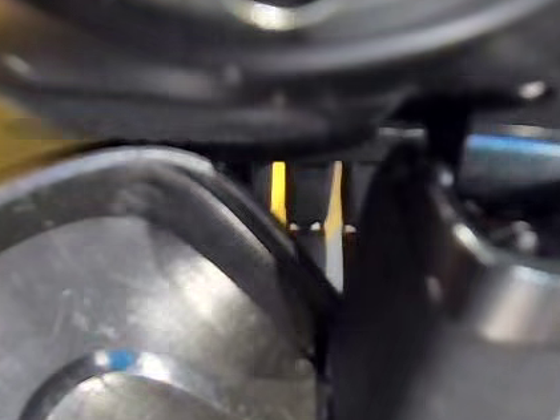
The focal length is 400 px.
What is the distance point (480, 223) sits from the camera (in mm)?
48

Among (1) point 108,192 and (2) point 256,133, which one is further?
(1) point 108,192

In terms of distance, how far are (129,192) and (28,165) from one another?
18 millimetres

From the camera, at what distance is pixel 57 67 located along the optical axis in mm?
49

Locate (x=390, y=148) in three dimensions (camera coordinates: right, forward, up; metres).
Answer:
(0.018, 0.068, 0.010)

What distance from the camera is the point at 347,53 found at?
0.047 m

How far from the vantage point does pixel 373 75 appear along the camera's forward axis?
4.9 cm

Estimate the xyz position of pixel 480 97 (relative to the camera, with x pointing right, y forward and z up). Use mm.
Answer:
(26, 54, 15)

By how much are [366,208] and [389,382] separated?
28 millimetres

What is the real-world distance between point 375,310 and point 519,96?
36 mm

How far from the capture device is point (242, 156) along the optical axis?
0.078 m

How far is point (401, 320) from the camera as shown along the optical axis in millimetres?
55

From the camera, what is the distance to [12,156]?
7.6 cm

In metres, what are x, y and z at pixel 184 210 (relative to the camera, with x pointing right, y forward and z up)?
(-0.020, 0.083, 0.000)

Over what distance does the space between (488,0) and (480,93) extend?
1.2 cm

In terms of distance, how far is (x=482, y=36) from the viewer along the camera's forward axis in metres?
0.047

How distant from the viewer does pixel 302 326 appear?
83mm

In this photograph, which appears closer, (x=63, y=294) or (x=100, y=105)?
(x=100, y=105)

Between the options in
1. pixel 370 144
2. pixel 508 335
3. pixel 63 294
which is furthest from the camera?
pixel 63 294

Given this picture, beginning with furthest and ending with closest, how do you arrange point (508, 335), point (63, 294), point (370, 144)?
point (63, 294)
point (370, 144)
point (508, 335)

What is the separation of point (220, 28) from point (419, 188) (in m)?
0.032

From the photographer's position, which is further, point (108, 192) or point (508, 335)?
point (108, 192)
